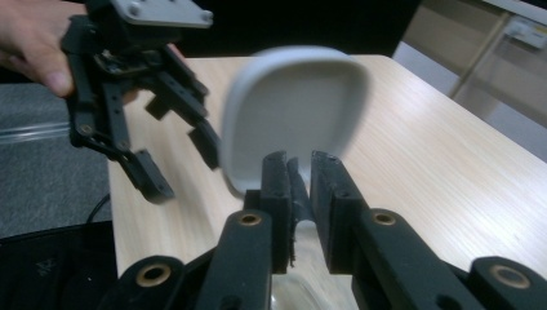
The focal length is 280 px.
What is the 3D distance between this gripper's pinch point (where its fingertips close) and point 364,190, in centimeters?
23.3

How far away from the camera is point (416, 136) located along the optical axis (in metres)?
0.426

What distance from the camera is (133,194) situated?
265 mm

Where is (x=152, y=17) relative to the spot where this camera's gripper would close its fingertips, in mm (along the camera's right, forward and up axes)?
(-84, 63, 93)

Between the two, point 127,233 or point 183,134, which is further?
point 183,134

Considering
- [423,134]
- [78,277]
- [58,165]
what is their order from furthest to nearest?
1. [58,165]
2. [423,134]
3. [78,277]

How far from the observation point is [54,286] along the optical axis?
28.3 centimetres

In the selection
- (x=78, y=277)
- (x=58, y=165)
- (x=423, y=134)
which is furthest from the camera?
(x=58, y=165)

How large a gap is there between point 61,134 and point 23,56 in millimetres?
1264

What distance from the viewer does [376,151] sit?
381 millimetres

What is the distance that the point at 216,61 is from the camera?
1.596 feet

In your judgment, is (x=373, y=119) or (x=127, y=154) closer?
(x=127, y=154)

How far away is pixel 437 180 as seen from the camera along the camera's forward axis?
361mm

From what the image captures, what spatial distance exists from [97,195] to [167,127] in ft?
2.860

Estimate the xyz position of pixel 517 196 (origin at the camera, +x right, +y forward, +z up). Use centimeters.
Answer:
(32.1, 36.5, -5.5)

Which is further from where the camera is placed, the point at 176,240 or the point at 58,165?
the point at 58,165

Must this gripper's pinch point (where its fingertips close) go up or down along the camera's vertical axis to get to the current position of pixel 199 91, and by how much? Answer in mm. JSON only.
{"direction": "up", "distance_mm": 62}

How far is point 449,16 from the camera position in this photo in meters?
1.213

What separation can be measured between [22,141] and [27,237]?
1041 millimetres

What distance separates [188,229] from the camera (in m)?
0.249

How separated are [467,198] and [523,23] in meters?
1.068

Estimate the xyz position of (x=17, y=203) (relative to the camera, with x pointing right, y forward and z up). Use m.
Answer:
(-0.874, 0.953, -0.166)

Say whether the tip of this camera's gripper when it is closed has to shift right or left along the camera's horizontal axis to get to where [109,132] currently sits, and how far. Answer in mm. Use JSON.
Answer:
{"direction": "left", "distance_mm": 119}

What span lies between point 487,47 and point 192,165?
51.91 inches

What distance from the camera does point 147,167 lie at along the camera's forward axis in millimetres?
192

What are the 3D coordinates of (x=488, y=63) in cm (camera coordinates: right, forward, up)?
(87.8, 113.4, 37.0)

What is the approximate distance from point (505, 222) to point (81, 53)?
448 mm
